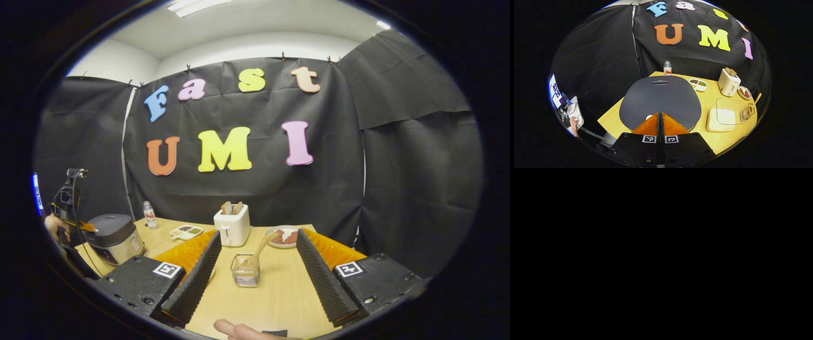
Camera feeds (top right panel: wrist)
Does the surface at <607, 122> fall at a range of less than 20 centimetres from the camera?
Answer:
No
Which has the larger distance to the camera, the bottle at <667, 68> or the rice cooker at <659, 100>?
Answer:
The bottle
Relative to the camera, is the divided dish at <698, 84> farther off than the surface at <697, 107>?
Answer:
Yes
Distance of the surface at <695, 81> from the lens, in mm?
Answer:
Approx. 580 millimetres
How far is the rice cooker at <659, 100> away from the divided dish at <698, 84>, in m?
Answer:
Approx. 0.452 metres
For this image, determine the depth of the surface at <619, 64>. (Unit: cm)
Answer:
Approx. 70.6 centimetres
